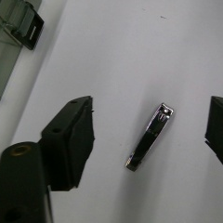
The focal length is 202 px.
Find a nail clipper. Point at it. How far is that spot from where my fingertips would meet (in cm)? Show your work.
Where the fingertips would meet: pixel (156, 115), depth: about 11.2 cm
Nail clipper: pixel (149, 138), depth: about 15.2 cm
Ahead = object depth - fingertip depth = 15.2 - 11.2 = 4.0 cm
Right of the fingertips: about -0.1 cm
Down from the fingertips: about 1.8 cm
Total distance = sqrt(ahead^2 + right^2 + down^2) = sqrt(4.0^2 + (-0.1)^2 + 1.8^2) = 4.4 cm
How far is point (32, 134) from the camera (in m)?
0.155
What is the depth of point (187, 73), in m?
0.174
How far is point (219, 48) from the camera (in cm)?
18.1
